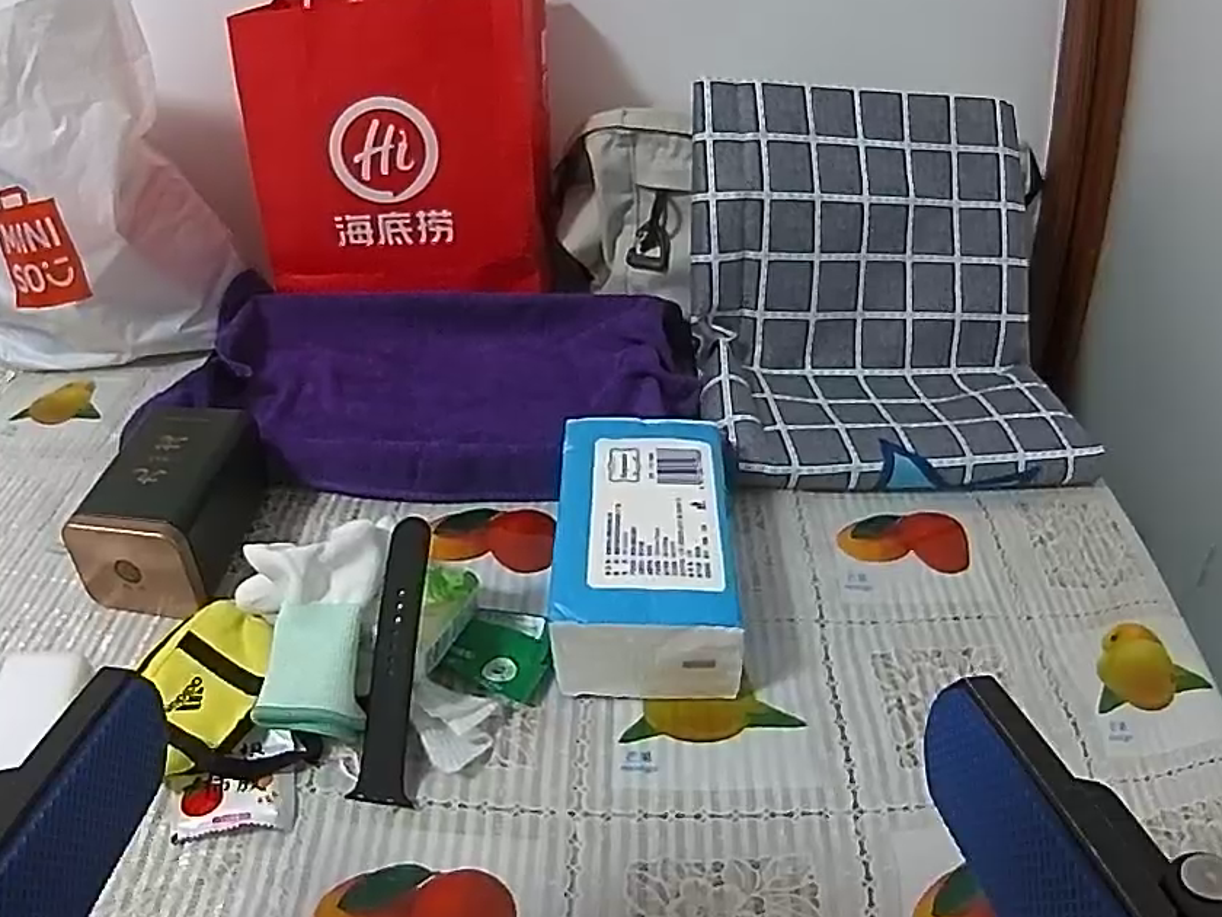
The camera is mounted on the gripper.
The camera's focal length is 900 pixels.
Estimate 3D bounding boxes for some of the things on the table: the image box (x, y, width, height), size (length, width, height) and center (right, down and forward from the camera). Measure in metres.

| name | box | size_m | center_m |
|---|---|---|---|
| blue white box | [547, 418, 196, 281] | [0.149, 0.087, 0.059] | [0.018, 0.052, 0.462] |

